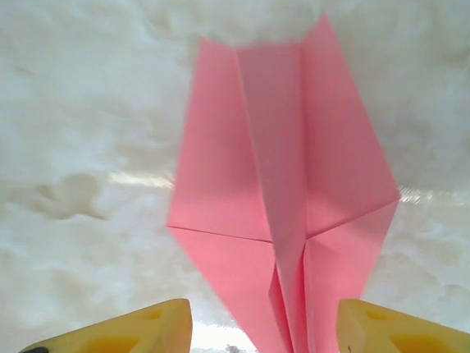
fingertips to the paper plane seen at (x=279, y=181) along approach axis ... 8.8 centimeters
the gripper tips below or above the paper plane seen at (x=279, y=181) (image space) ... below
